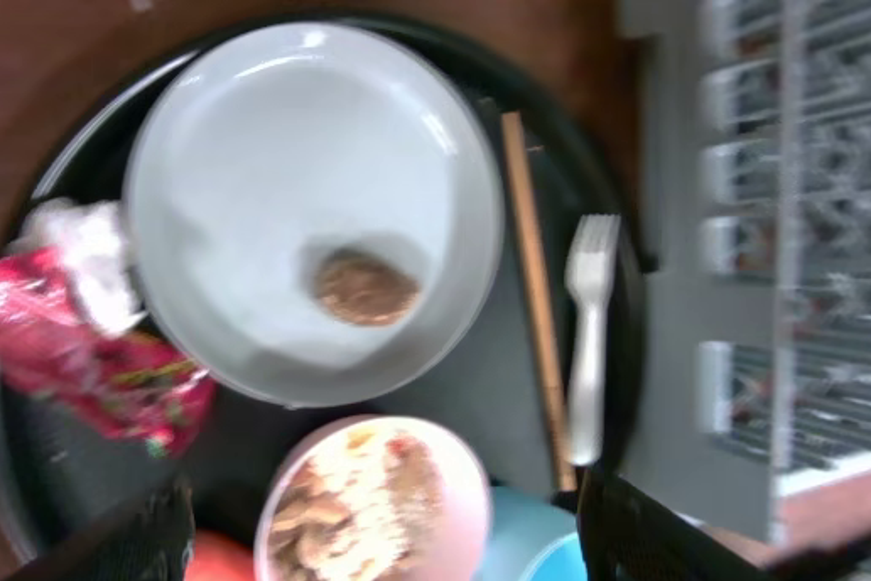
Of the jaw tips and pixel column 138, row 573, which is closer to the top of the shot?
the jaw tips
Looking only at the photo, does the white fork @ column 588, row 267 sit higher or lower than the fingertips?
higher
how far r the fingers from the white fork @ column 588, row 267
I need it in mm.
284
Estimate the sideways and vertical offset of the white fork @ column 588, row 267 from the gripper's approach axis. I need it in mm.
right by 124; down by 59
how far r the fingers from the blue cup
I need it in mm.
206
